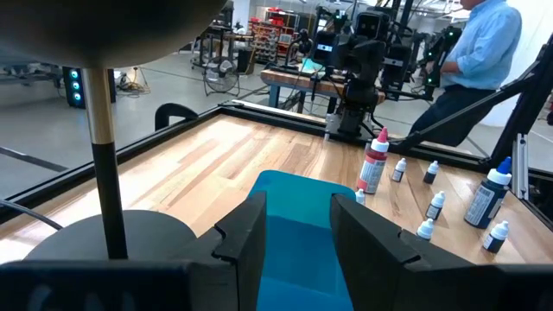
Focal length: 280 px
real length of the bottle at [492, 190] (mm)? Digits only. 123
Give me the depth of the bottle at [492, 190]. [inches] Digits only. 16.8
